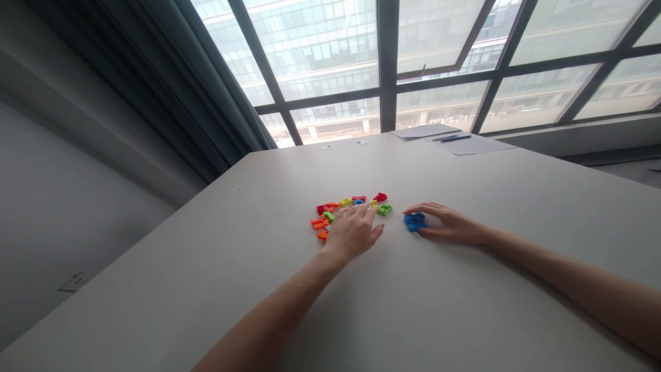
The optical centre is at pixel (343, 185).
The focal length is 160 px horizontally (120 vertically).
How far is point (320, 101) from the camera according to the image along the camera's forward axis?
1.190 metres

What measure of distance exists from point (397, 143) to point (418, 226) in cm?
62.1

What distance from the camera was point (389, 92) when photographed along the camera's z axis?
3.762 feet

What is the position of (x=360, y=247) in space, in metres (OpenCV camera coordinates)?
(0.029, 0.140, 0.273)

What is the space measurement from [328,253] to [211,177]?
1.527m

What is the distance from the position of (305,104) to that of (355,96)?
1.261ft

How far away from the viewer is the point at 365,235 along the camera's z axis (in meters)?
0.282

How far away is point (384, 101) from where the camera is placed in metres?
1.203

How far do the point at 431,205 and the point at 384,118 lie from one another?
1.248 m

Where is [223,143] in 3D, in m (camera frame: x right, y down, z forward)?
(-0.872, -0.405, 1.169)

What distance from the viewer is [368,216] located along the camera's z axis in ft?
1.026

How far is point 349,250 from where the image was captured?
261 mm

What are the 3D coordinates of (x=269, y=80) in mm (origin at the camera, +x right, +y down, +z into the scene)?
(-496, -931, 1070)

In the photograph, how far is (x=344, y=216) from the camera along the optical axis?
1.047 feet

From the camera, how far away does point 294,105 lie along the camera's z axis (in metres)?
1.168

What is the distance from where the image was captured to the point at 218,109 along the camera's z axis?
102.2cm
